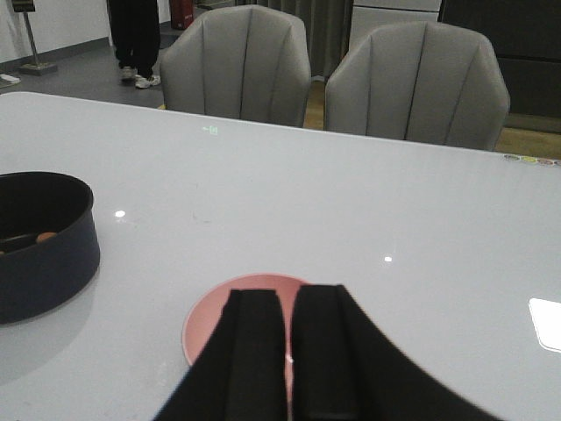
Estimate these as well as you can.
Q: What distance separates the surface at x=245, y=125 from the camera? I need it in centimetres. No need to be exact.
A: 91 cm
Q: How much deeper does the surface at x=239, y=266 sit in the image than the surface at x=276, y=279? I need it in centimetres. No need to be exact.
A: 10 cm
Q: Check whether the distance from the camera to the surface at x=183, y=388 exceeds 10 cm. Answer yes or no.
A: No
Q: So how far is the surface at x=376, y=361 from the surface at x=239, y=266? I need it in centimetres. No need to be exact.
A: 44 cm
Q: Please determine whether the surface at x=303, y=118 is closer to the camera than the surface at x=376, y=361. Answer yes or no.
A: No
